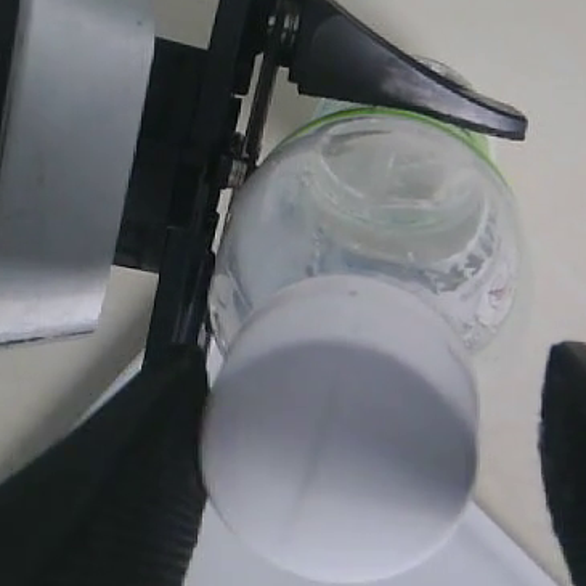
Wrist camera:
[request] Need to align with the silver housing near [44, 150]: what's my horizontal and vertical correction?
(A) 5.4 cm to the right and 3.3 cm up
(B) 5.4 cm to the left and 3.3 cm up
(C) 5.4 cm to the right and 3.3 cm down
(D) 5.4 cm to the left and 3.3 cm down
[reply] B
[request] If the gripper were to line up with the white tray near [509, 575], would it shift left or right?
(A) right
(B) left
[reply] A
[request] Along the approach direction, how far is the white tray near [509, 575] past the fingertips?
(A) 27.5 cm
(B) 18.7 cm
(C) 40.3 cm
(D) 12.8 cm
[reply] D
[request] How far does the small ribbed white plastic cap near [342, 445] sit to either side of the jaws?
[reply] 0.5 cm to the left
